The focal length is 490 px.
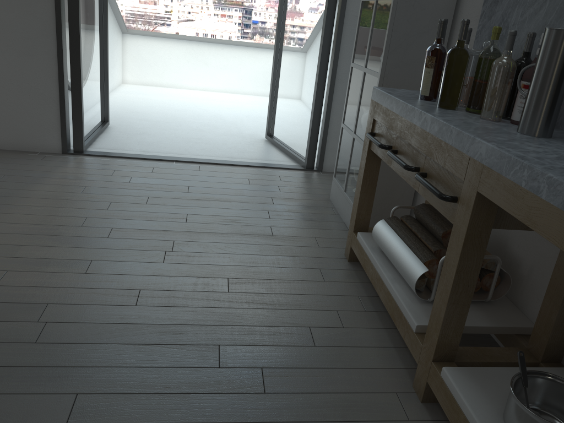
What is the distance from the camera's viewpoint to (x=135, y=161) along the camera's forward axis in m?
4.01

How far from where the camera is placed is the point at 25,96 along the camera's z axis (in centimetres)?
381

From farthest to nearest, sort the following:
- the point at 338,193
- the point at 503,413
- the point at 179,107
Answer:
1. the point at 179,107
2. the point at 338,193
3. the point at 503,413

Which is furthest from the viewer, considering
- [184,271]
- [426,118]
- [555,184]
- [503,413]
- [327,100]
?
[327,100]

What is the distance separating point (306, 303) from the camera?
2291mm

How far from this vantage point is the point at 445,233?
82.6 inches

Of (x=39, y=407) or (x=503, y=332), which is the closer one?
(x=39, y=407)

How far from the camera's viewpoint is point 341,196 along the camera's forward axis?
3.39 meters

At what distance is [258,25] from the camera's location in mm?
19442

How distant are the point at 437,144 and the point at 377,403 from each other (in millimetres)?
950

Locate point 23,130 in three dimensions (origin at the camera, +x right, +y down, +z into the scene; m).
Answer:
(-2.06, -0.53, 3.90)

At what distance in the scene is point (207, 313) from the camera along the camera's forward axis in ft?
6.98

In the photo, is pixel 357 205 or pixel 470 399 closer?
pixel 470 399

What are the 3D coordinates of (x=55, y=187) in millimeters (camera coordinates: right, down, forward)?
(-1527, -63, 3298)

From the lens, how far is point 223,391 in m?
1.71

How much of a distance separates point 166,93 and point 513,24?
18.9ft

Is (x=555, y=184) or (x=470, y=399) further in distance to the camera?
(x=470, y=399)

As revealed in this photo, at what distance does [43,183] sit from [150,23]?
18192 mm

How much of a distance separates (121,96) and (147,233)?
4.37 metres

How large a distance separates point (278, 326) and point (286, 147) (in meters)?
2.85

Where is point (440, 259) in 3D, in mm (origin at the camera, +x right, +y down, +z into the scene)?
(668, 265, 2058)

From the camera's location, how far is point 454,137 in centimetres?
163

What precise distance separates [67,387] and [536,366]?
165 centimetres
